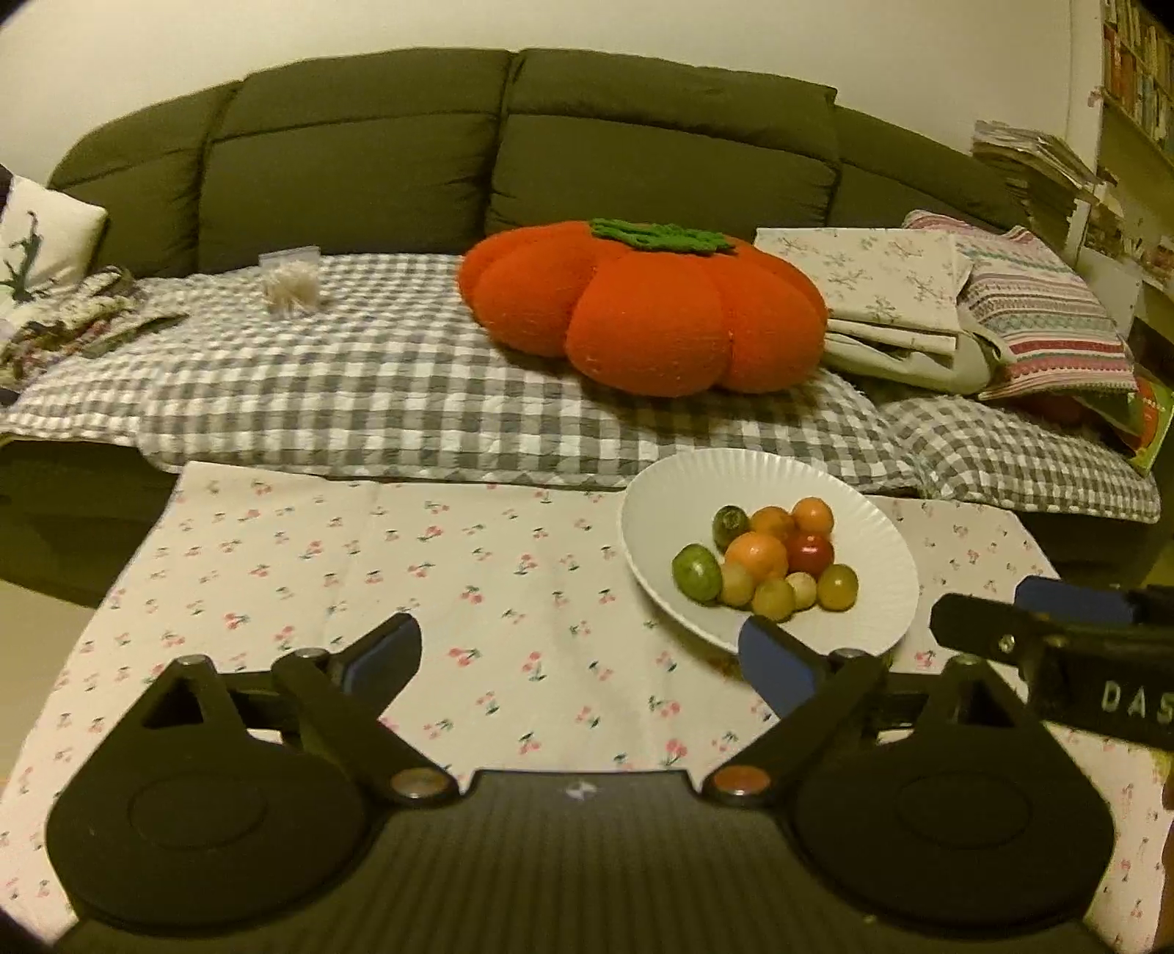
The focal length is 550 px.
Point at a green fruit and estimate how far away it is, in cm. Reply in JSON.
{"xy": [695, 568], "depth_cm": 31.1}
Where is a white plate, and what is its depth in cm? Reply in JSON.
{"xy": [670, 505], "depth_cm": 38.5}
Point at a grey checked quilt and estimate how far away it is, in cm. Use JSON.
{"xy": [389, 385], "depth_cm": 42.4}
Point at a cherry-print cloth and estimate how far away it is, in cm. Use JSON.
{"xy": [552, 664], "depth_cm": 29.6}
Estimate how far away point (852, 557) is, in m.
0.361
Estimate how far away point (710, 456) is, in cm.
42.3
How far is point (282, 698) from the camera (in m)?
0.082
